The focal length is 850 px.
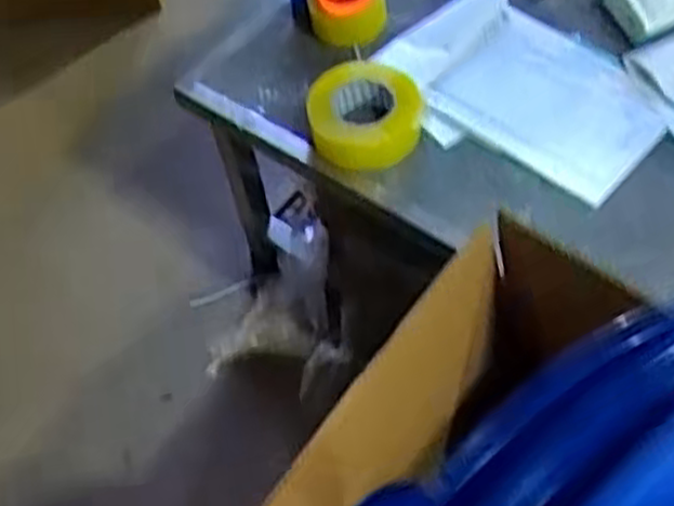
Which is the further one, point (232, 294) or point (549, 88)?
point (232, 294)

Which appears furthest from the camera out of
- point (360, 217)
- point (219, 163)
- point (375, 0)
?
point (219, 163)

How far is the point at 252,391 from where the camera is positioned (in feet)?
4.839

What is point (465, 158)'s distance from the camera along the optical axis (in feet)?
3.362

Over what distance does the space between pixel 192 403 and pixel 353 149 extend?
2.169ft

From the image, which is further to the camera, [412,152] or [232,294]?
[232,294]

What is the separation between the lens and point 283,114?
45.09 inches

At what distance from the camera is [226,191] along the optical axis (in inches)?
56.89

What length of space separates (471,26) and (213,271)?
629mm

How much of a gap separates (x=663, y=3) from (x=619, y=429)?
39.82 inches

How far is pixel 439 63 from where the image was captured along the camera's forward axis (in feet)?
3.703

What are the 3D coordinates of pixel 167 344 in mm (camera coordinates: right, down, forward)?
(-302, 162, 1514)

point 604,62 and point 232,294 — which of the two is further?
point 232,294

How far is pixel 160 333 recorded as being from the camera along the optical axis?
1507mm

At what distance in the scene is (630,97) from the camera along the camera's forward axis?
1.034m

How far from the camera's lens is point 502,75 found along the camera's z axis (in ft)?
3.589

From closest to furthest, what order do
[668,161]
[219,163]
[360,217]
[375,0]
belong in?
[668,161], [375,0], [360,217], [219,163]

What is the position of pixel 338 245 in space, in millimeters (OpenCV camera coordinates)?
(2, -11, 1341)

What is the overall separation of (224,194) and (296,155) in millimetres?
411

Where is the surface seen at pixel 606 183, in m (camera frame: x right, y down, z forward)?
(0.315, -0.082, 0.990)

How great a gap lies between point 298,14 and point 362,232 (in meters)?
0.348

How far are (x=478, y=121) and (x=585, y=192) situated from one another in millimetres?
159

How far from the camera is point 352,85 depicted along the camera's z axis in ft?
3.454
